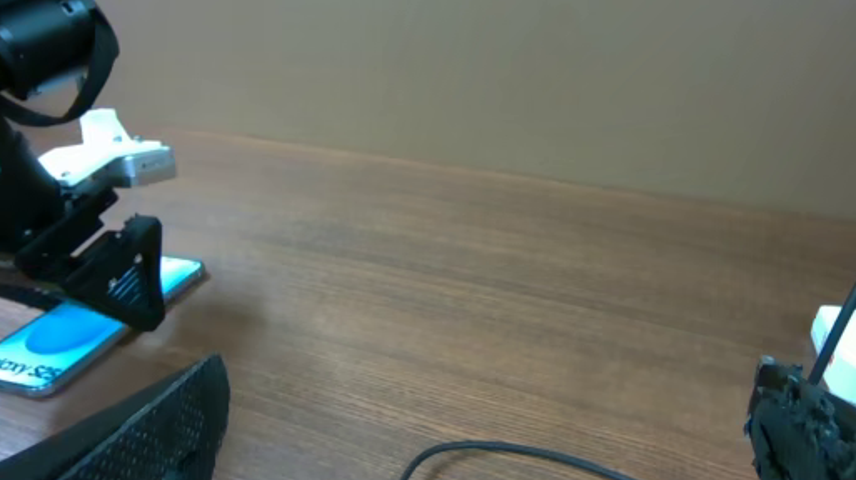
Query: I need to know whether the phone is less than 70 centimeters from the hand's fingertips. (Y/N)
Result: Y.
